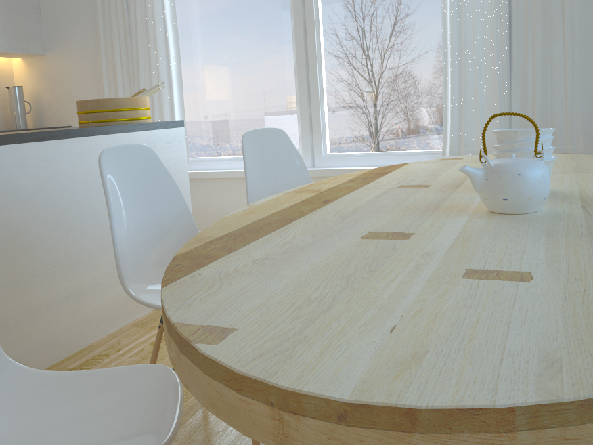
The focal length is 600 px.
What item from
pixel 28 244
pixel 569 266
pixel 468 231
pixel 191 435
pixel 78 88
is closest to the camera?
pixel 569 266

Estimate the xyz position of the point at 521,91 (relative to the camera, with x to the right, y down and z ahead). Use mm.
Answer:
(1313, -767, 3470)

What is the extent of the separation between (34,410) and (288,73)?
11.1 ft

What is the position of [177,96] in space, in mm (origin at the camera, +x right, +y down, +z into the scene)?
(-888, -941, 4412)

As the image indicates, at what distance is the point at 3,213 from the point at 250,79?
2436mm

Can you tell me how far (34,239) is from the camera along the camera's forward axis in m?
2.37

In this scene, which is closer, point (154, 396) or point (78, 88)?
point (154, 396)

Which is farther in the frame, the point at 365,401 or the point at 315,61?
the point at 315,61

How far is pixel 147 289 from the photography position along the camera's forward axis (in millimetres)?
1734

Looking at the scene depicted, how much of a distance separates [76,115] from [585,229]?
456 cm

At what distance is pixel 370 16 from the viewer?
3885 millimetres

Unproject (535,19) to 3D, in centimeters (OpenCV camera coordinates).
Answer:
(136, -115, 335)

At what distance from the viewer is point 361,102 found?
4.02m

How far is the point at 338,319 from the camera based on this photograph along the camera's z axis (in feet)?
2.36

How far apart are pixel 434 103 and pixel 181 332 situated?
134 inches

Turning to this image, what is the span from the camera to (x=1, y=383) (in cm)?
117

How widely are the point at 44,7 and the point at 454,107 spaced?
344 centimetres

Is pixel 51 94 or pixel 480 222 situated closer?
pixel 480 222

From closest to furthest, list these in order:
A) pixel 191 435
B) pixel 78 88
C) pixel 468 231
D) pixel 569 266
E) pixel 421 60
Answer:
pixel 569 266 → pixel 468 231 → pixel 191 435 → pixel 421 60 → pixel 78 88

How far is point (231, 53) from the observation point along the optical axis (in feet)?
14.2

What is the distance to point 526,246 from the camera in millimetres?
991

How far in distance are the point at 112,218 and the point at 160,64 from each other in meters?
2.99

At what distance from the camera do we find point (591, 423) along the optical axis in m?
0.51
